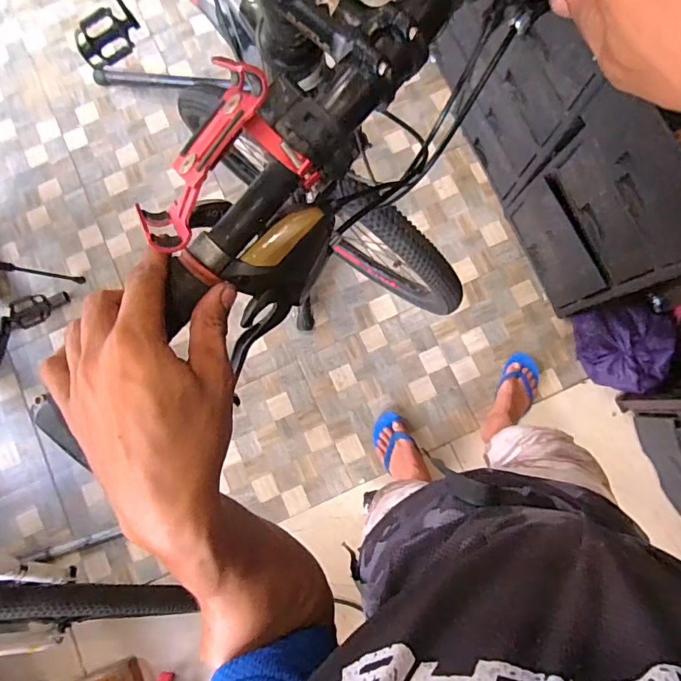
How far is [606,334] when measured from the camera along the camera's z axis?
1245 millimetres

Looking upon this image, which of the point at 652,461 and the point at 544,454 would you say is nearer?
the point at 544,454

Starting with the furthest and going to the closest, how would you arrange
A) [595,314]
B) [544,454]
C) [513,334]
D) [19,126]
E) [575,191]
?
[19,126] → [513,334] → [595,314] → [575,191] → [544,454]

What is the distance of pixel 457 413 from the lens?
1.359 metres

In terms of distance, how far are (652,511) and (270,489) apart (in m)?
1.054

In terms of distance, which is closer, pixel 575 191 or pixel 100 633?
pixel 575 191

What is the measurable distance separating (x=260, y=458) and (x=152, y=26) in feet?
5.049

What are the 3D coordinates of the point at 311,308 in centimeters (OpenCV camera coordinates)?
(-8.5, -9.4, 140.9)

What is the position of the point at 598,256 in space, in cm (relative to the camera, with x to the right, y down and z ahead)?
(60.7, -19.7, 111.5)

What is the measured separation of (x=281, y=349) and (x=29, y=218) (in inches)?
36.28

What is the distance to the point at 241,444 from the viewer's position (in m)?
1.344

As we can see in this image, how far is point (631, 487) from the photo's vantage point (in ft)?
4.304

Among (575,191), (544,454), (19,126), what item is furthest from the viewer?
(19,126)

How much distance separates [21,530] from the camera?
1.377 metres

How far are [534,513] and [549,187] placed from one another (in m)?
0.984

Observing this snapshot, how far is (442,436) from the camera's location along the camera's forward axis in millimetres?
1358

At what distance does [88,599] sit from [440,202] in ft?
4.588

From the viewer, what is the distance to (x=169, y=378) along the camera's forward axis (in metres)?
0.237

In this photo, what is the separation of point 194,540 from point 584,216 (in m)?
1.158

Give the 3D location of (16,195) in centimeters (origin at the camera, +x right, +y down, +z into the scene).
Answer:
(-101.5, -45.4, 148.8)

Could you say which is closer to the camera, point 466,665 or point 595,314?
point 466,665

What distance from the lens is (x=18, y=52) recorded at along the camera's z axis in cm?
160.2

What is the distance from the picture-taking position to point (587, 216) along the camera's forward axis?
110.4 cm
